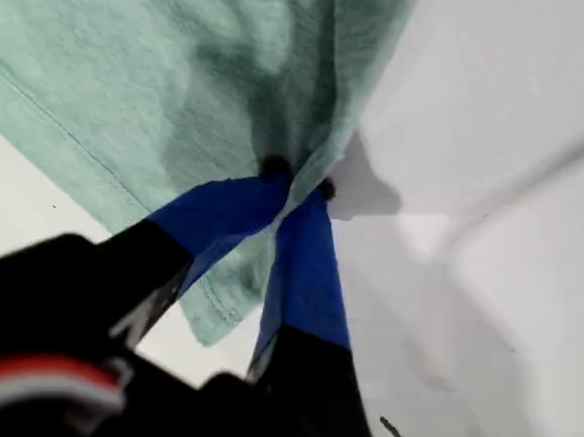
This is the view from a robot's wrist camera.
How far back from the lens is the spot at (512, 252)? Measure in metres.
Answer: 0.145
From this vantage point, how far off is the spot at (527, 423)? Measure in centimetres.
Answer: 18.4
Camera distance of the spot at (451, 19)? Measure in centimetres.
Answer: 11.7
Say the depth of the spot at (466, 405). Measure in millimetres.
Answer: 190
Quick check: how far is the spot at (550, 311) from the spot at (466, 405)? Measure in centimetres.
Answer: 5.9
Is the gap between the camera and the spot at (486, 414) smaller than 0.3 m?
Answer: Yes.
